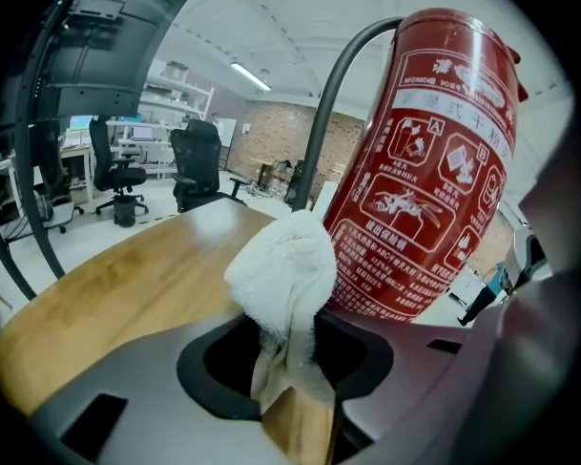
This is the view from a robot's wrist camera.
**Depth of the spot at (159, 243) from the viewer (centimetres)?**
21.9 cm

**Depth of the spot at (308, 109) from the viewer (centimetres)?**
279.7 cm

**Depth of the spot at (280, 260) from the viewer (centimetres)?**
7.8 cm

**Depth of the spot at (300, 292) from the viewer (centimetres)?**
8.2 cm

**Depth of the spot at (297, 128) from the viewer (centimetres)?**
303.3 cm

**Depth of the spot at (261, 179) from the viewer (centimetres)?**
354.6 cm

